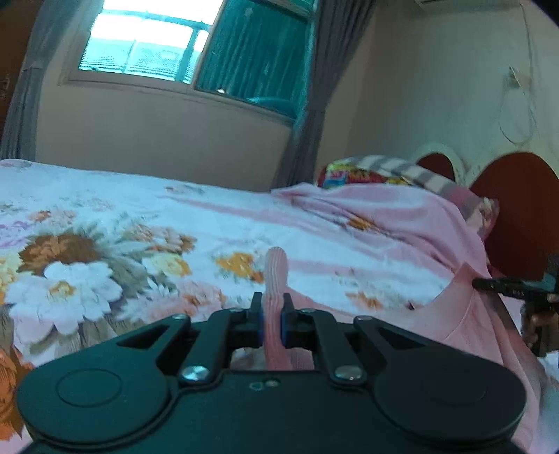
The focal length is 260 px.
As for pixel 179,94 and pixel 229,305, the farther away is pixel 179,94.
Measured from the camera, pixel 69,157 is 111.3 cm away.
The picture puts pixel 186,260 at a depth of 33.9 cm.
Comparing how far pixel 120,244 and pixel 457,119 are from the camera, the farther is pixel 457,119.
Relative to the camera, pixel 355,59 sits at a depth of 164.4 cm.
